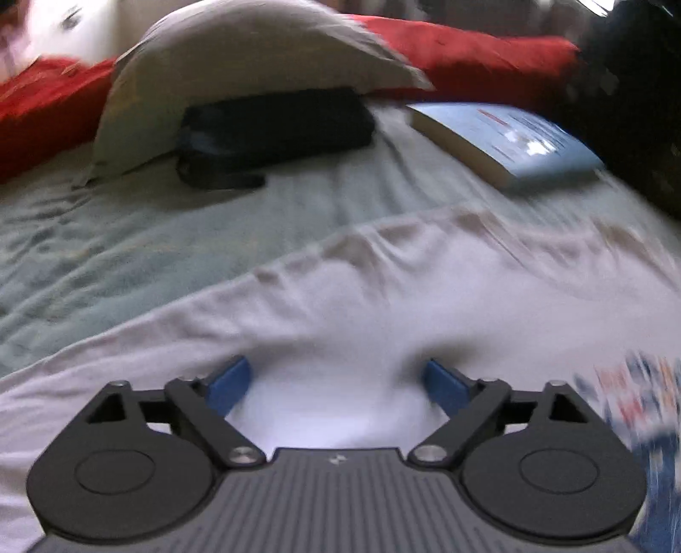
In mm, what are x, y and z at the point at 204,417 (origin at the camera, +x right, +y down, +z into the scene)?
(-35, 34, 73)

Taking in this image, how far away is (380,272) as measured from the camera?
0.602 feet

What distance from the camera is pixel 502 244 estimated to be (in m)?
0.20

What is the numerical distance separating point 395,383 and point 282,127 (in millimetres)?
258

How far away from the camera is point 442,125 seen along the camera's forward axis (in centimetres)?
31.8

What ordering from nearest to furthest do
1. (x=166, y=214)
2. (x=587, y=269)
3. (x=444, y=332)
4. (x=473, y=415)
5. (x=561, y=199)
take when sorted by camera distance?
1. (x=473, y=415)
2. (x=444, y=332)
3. (x=587, y=269)
4. (x=166, y=214)
5. (x=561, y=199)

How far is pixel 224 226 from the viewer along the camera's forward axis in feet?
0.73

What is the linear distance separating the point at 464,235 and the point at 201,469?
0.682ft

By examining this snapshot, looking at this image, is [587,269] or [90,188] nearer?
[587,269]

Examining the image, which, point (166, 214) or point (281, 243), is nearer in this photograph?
point (281, 243)

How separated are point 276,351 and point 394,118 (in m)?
0.35

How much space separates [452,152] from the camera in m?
0.32

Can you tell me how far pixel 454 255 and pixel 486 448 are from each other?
0.15 meters

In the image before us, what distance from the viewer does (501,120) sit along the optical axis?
339mm

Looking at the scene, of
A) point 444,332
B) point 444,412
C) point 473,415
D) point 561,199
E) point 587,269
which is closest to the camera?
point 473,415

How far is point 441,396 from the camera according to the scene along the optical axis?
0.12 metres

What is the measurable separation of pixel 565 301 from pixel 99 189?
442 mm

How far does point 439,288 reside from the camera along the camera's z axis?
0.18 meters

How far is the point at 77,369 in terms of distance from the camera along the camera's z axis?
137 mm

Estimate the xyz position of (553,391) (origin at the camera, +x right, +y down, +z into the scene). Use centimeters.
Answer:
(6.8, 3.3, 7.9)

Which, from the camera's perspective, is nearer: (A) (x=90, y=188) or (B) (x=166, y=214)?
(B) (x=166, y=214)

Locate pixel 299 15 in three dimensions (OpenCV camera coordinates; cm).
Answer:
(-4.8, -35.2, 29.7)

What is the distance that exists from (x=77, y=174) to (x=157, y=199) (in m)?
0.21
